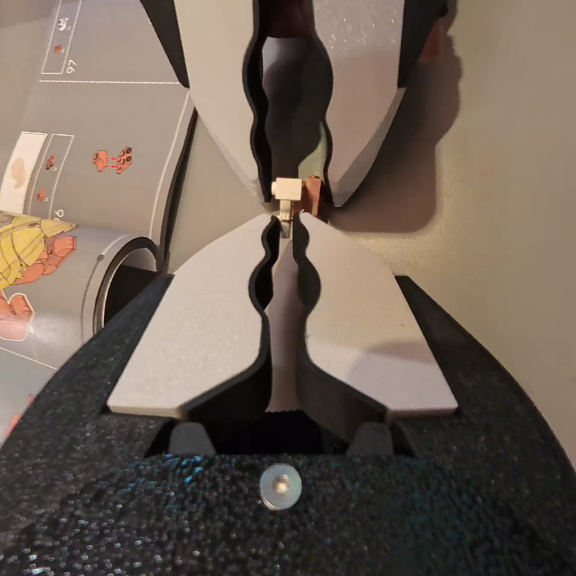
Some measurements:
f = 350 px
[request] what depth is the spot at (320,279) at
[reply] 93 millimeters
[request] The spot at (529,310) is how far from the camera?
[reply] 135 millimeters
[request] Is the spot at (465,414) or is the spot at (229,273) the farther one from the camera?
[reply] the spot at (229,273)
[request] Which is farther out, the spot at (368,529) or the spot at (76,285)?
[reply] the spot at (76,285)
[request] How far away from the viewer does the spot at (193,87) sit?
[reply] 117 millimeters
